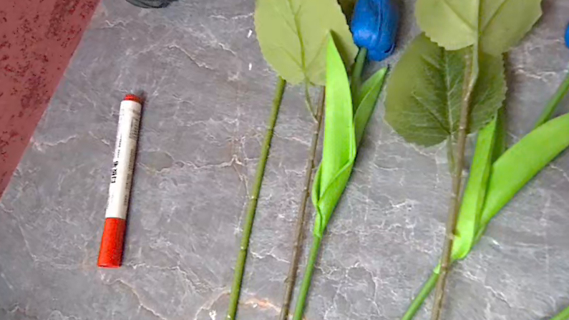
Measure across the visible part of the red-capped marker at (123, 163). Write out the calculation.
True size: about 14.2 cm
Edge pixels: (108, 267), (134, 95)
Size in the image = sqrt((134 - 108)^2 + (267 - 95)^2) = 174 px
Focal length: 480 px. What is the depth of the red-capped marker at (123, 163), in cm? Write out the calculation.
Depth = focal length * true size / size in the image = 480 * 14.2 / 174 = 39.2 cm
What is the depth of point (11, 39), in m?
0.534
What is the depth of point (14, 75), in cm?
54.9
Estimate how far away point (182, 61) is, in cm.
43.1
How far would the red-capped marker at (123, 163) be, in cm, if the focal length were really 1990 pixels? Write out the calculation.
Depth = focal length * true size / size in the image = 1990 * 14.2 / 174 = 162.4 cm
